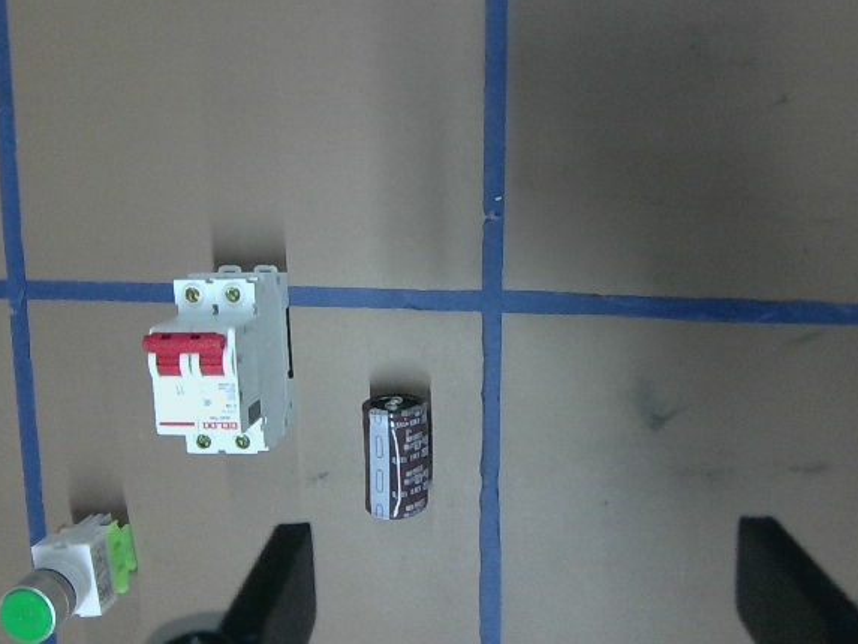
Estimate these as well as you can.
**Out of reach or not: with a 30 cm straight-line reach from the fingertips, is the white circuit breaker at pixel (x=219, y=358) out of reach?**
No.

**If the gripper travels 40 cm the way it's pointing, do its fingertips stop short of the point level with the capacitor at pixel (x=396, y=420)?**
No.

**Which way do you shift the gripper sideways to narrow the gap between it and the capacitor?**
Left.

